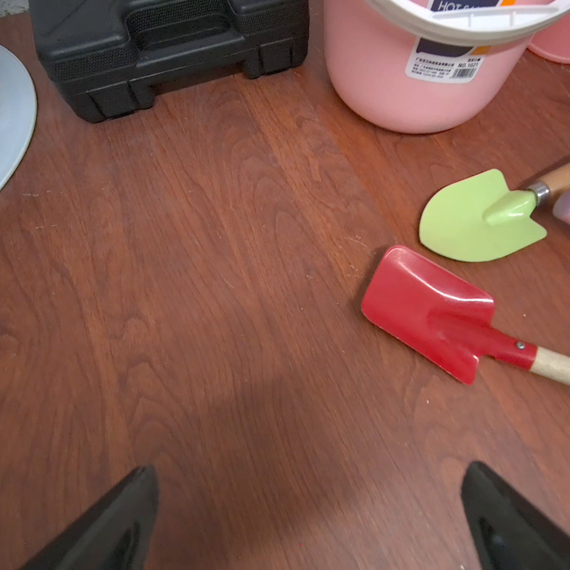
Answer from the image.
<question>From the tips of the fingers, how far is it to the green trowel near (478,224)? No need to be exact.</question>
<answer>24 centimeters in a straight line.</answer>
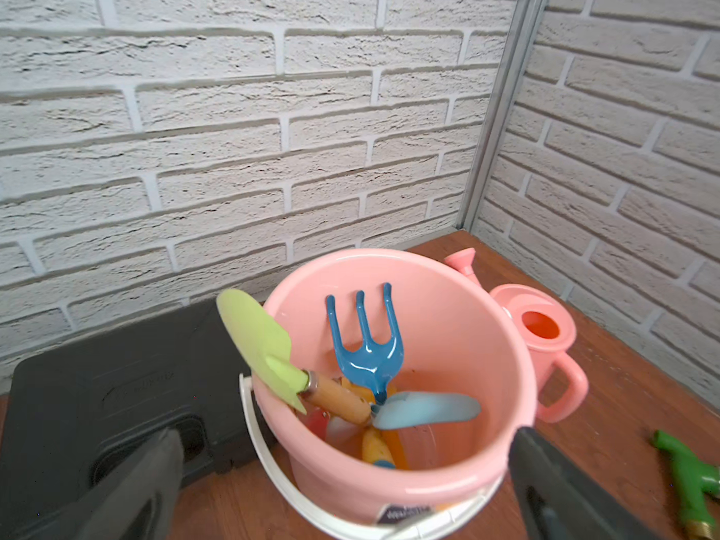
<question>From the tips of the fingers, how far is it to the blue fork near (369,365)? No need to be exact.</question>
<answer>27 centimeters in a straight line.</answer>
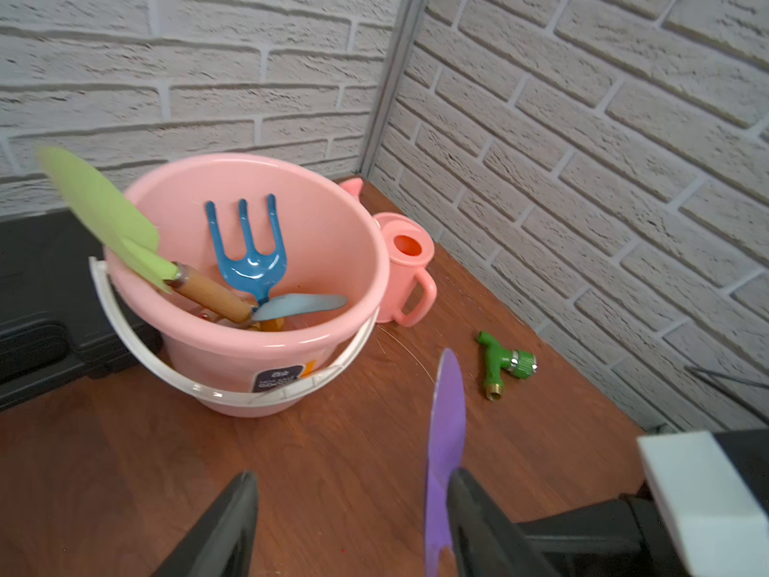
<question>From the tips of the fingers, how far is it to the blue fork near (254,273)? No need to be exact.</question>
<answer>29 centimeters in a straight line.</answer>
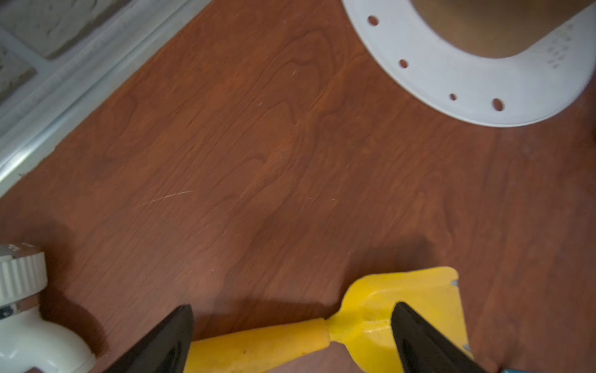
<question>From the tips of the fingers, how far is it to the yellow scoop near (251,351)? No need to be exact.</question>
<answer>6 centimeters in a straight line.</answer>
